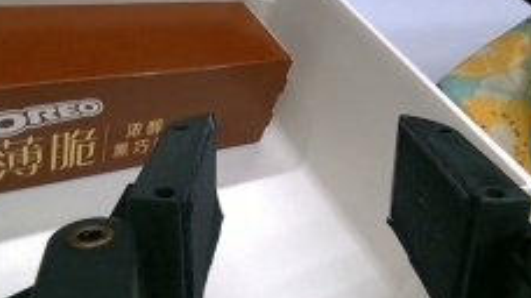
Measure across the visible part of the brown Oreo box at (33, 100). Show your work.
Physical span ≈ 7.0 cm
Edge pixels: (32, 5), (35, 184)
Span in the image = √((35 - 32)² + (184 - 5)²) = 179 px
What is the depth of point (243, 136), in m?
0.251
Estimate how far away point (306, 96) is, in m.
0.251
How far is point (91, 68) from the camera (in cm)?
18.4
